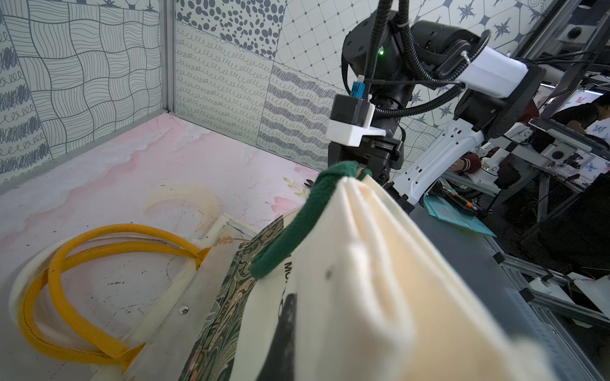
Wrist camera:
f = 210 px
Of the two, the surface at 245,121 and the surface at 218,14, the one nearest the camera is the surface at 218,14.
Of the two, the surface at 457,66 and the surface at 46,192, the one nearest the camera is the surface at 457,66.
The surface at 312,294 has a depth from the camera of 2.9 inches.
